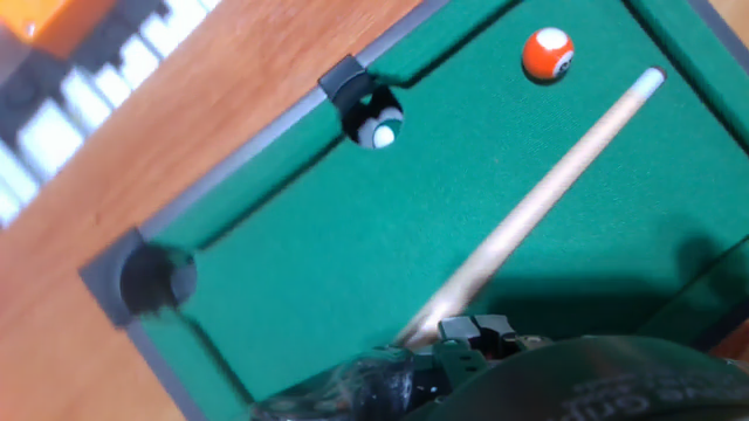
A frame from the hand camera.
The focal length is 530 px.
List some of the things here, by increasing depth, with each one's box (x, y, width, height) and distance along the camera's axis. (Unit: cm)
orange billiard ball: [522, 27, 51, 54], 28.4 cm
miniature pool table: [81, 0, 668, 420], 29.3 cm
black and white keyboard: [0, 0, 220, 228], 36.8 cm

